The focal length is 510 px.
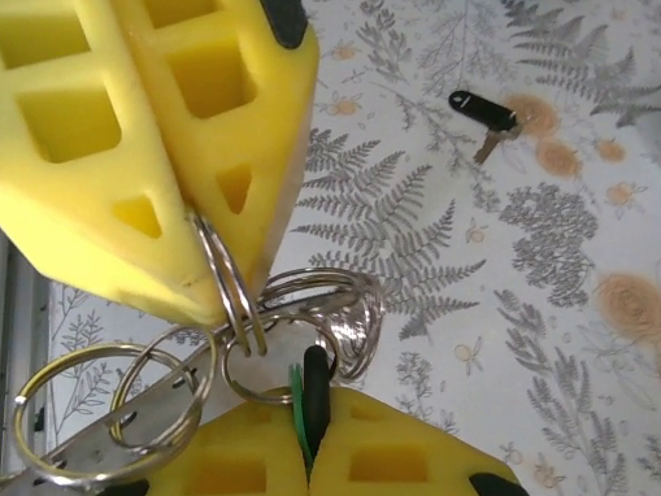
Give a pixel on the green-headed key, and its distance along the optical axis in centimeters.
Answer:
[298,401], 8.3 centimeters

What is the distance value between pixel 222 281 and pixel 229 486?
1.23 inches

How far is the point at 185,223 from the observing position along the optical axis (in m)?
0.062

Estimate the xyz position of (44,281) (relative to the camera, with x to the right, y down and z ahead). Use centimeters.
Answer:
(-15.7, 1.8, 26.9)

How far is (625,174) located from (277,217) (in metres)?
0.337

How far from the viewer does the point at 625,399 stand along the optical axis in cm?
26.2

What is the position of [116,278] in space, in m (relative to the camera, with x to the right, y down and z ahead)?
(-0.028, 0.004, 0.065)

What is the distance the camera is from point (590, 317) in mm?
283

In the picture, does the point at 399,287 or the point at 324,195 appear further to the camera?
the point at 324,195

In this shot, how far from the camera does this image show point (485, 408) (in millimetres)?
253

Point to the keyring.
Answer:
(239, 305)

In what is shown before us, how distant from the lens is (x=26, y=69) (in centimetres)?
5.9

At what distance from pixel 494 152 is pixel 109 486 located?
1.055ft

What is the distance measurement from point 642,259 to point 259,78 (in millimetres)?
307

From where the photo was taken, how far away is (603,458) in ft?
0.810

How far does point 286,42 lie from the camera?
0.070 metres

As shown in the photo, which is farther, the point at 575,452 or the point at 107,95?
the point at 575,452

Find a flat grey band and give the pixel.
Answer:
[82,439]

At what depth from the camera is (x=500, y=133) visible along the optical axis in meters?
0.348

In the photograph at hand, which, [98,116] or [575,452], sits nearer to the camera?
[98,116]

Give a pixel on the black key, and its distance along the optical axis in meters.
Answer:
(482, 114), 0.350 meters
